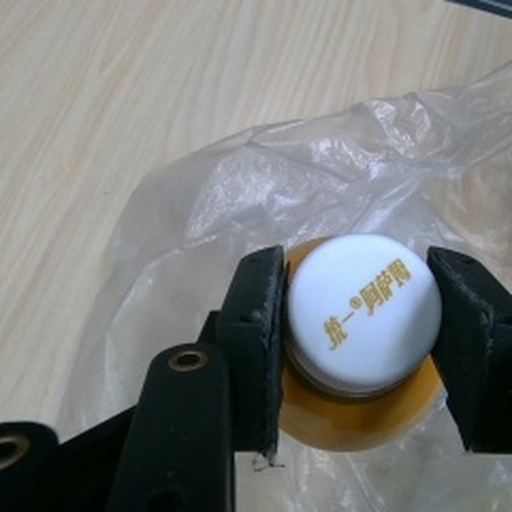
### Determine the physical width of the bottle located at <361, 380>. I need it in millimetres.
~29mm

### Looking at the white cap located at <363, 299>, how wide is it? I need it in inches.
~1.2in

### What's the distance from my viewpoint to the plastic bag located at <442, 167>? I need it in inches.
~11.1in

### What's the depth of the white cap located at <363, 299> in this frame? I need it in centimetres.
~9.0cm

